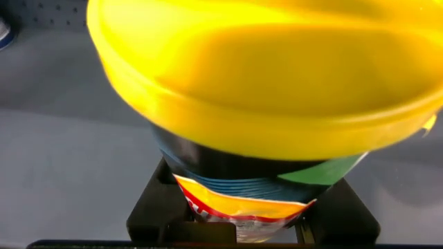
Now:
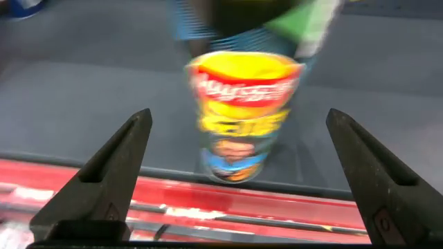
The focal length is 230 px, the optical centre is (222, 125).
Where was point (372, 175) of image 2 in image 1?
on the gripper
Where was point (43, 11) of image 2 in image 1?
[11, 45]
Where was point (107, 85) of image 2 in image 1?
[80, 143]
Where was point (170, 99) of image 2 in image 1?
[152, 164]
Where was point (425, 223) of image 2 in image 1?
on the gripper
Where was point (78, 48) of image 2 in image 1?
[49, 95]
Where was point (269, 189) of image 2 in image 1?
out of view
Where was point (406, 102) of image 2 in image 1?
[410, 169]
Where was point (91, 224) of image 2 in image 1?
on the gripper
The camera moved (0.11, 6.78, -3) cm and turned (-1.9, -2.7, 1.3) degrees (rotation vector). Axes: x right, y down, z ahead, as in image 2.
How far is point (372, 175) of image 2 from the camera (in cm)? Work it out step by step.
Same point in image 1: it moves with the camera, so can't triangulate
Depth ≈ 8.7 cm
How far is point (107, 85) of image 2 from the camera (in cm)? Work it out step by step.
Same point in image 1: (80, 143)
Lens distortion: small
Without the rotation = (80, 143) rotated by (1.9, 2.7, -1.3) degrees = (95, 138)
Parallax in y = 138 − 85 = 53 px
Pixels from centre = 138 − 125 = 13 px
Depth = (focal length × move down − pixels from centre × move ahead) / parallax = (230 × 6.78 − 13 × (-3)) / 53 = (1559.4 − (-39)) / 53 = 1598.4 / 53 = 30.2 cm
